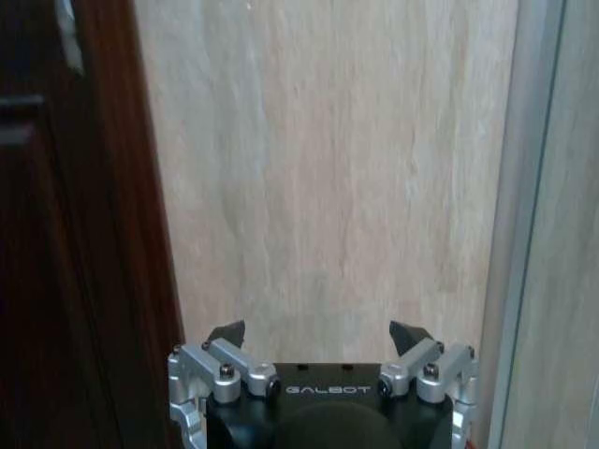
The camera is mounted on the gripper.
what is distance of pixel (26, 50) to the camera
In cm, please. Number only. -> 42.8
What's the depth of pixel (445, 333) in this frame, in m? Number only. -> 0.528
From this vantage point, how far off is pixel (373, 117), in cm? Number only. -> 44.1
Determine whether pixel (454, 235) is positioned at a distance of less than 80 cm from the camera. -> yes
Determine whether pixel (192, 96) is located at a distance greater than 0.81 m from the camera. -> no
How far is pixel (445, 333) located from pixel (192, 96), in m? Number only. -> 0.495
